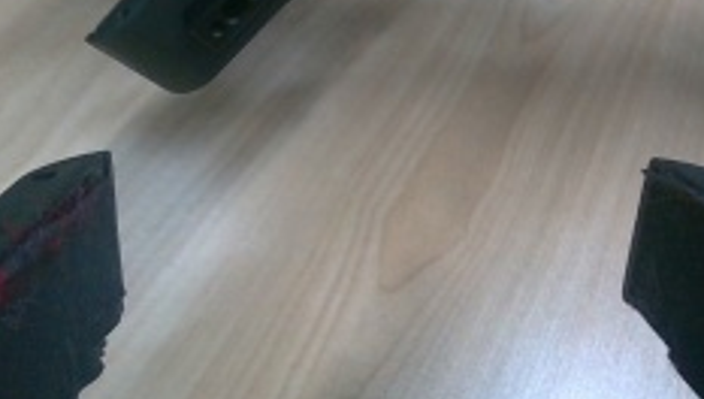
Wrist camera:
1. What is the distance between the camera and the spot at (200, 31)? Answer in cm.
12.4 centimetres
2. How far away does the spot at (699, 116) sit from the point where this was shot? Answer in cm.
24.8 centimetres
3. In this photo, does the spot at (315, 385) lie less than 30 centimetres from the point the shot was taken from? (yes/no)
yes
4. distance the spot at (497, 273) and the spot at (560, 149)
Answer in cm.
5.9 centimetres
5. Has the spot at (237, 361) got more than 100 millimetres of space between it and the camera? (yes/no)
yes
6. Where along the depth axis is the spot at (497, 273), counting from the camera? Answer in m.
0.193 metres
